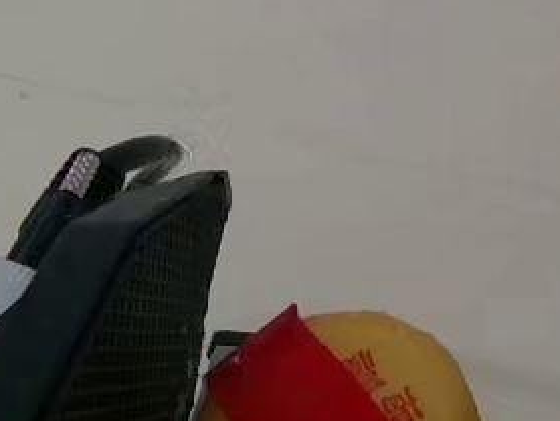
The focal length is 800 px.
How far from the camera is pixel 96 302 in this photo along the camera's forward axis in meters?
0.069

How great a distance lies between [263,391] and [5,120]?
40.6 centimetres

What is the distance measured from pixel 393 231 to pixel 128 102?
0.182m

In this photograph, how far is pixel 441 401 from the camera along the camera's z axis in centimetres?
8.6

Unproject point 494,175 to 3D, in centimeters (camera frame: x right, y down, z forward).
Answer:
(9.3, -1.5, 33.9)

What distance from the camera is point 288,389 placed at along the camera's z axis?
0.091 m

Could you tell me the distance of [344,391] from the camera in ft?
0.293

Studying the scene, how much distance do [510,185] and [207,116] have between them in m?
0.165

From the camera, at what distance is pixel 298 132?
39.2 centimetres

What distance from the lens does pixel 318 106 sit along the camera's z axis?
0.401m

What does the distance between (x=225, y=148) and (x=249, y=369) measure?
30.8 cm

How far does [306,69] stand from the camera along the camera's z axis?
42.4cm

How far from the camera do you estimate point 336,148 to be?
37.6 centimetres

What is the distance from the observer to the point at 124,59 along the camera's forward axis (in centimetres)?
47.4

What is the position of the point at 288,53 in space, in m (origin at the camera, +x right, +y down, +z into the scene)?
(0.004, -0.086, 0.438)

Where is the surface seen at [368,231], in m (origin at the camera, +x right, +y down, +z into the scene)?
(0.038, 0.009, 0.339)
